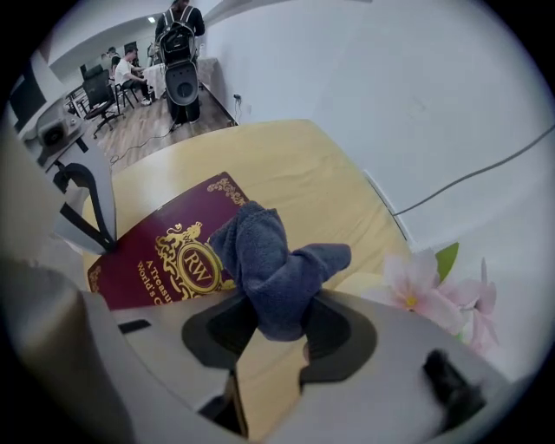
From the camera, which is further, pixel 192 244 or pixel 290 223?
pixel 290 223

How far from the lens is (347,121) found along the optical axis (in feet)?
1.27

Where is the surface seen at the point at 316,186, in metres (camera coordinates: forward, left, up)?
(0.238, -0.068, 0.068)

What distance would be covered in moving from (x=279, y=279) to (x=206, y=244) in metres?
0.08

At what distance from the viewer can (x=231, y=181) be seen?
14.1 cm

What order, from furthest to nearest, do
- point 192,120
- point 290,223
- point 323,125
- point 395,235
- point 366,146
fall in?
point 192,120, point 323,125, point 366,146, point 395,235, point 290,223

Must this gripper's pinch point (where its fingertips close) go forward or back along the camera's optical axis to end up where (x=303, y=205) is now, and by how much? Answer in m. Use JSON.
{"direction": "forward", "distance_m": 0.109}

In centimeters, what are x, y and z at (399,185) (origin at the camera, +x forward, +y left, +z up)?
(33.3, -39.1, 12.0)

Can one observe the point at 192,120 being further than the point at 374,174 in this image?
Yes

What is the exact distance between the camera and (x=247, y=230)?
0.10m

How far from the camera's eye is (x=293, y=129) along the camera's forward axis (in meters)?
0.29

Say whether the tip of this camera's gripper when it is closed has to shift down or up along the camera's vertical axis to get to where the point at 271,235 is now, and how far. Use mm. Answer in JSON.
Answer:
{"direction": "up", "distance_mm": 42}

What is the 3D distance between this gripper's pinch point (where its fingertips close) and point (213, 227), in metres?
0.07

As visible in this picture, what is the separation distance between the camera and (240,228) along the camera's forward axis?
0.352 feet

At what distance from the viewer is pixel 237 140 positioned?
0.23 m

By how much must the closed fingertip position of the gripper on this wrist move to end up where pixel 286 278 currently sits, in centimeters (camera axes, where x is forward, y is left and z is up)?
(-2.7, -1.1, 1.7)

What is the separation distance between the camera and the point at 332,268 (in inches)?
3.69

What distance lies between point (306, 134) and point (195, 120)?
6.133ft

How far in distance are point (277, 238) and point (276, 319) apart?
0.06 meters

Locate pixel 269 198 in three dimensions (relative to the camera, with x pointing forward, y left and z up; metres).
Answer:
(0.203, 0.017, 0.037)

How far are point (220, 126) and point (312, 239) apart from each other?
1838 millimetres

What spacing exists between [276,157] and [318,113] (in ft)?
1.50

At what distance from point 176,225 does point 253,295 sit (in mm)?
100

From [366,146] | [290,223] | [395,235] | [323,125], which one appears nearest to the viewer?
[290,223]

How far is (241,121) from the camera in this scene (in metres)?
1.15

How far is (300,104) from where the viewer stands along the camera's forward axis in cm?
51.9
